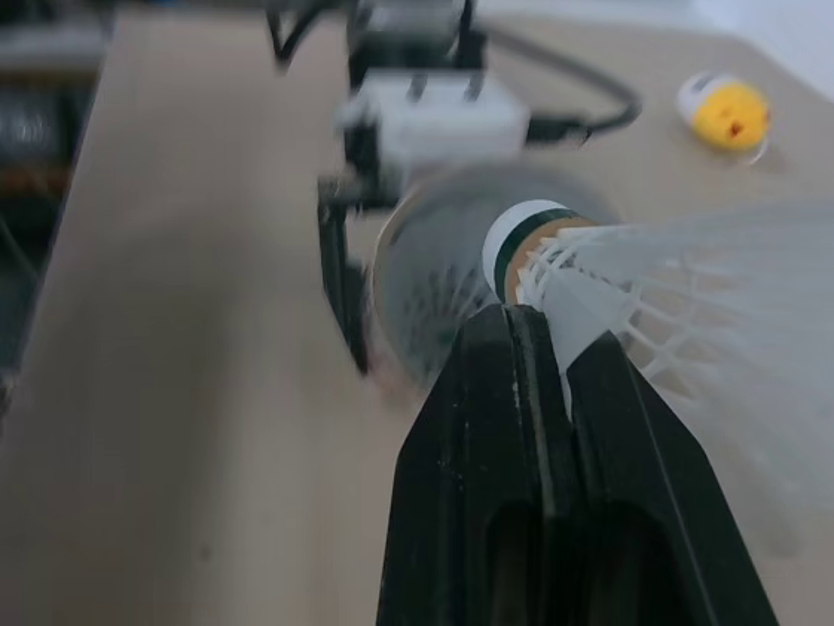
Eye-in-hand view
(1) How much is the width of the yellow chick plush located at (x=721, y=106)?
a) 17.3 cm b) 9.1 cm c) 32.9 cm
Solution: b)
